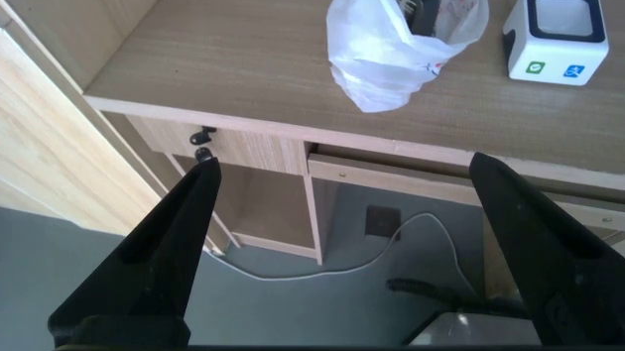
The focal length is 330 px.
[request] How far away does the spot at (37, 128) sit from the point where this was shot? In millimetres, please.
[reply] Approximately 547 millimetres
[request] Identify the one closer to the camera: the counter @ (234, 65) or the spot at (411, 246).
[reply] The counter @ (234, 65)
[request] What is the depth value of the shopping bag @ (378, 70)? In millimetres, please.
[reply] Approximately 365 millimetres
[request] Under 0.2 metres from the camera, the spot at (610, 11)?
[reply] No
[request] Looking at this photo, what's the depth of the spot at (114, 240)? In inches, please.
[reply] Approximately 46.7 inches
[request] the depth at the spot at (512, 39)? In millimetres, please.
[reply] Approximately 444 millimetres
